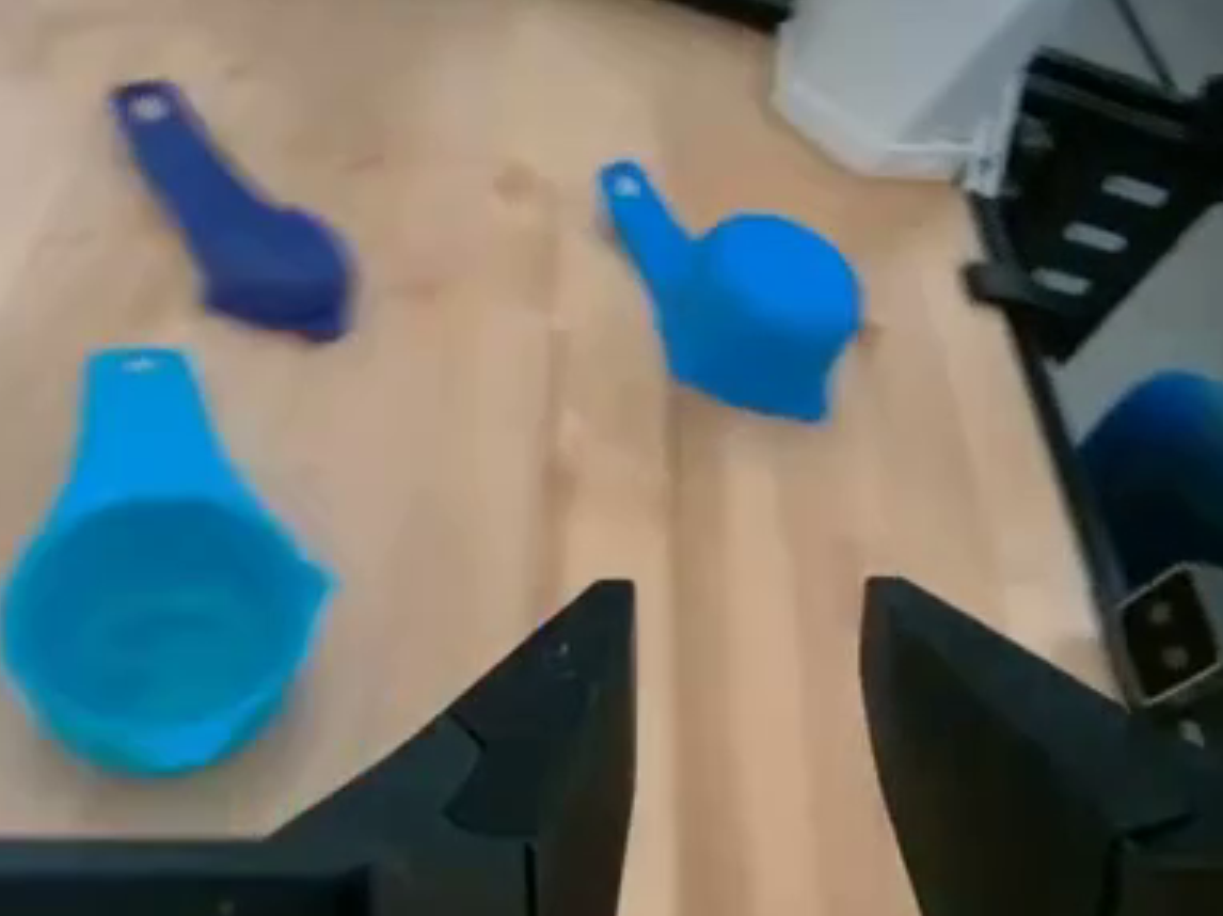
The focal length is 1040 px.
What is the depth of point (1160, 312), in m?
2.188
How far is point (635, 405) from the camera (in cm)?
40.5
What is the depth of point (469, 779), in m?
0.064
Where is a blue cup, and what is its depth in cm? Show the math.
Location: (168, 590)
Edges: (103, 763), (220, 448)
Apparent size = √((220 - 103)² + (763 - 448)²) = 336 px
Physical size ≈ 8.7 cm
Distance from the camera = focal length · physical size / apparent size = 1040 · 8.7 / 336 = 26.9 cm
